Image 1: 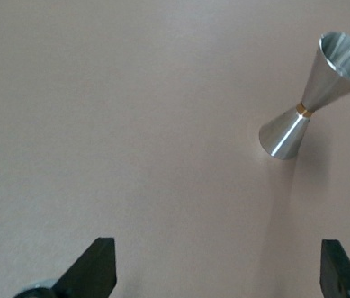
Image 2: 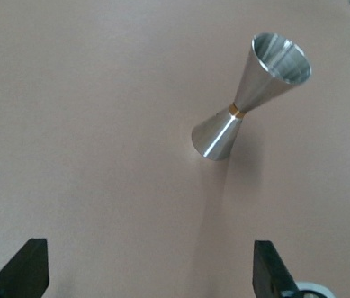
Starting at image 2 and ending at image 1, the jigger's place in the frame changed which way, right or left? right
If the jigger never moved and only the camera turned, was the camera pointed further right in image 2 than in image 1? yes
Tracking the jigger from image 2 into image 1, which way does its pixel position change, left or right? right
